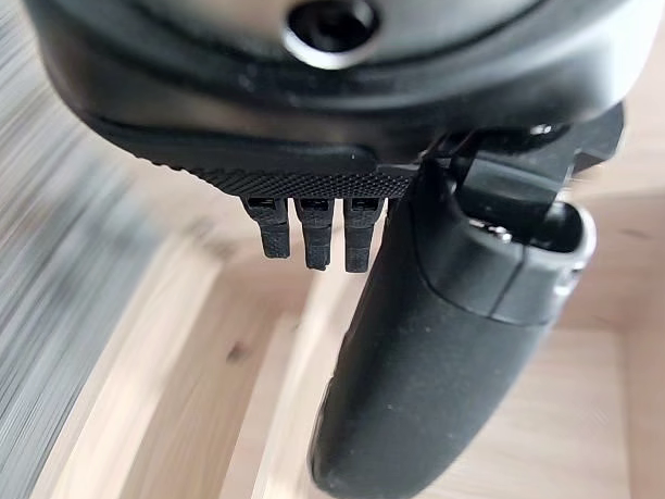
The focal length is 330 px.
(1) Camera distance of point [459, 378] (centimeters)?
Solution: 6.1 centimeters
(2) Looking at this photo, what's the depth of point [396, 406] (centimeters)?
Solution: 6.8 centimeters
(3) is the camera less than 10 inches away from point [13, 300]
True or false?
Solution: False
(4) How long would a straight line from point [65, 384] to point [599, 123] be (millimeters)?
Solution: 649 millimeters
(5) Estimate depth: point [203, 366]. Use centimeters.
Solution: 54.3 centimeters
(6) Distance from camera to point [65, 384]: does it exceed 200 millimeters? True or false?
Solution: True
